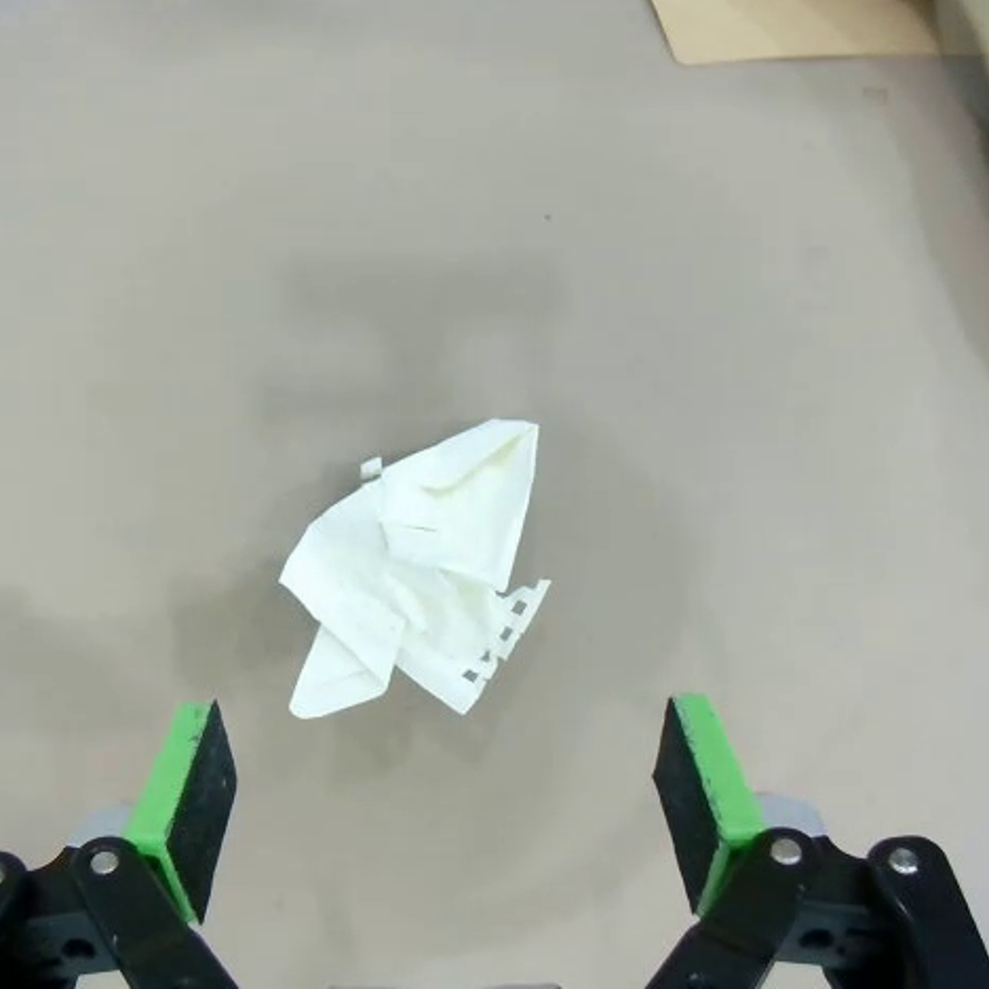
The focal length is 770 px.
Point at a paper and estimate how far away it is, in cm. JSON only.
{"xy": [403, 568], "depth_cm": 21.5}
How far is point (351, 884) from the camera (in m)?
0.235
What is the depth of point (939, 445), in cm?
23.6
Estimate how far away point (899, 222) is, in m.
0.227
